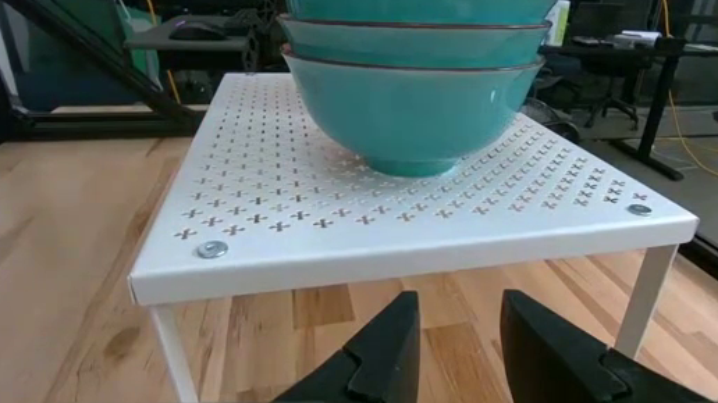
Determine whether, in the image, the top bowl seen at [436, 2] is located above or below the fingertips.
above

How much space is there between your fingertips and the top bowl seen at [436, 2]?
10.7 cm

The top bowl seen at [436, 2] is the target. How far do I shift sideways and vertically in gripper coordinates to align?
left by 0.6 cm, then up by 7.6 cm

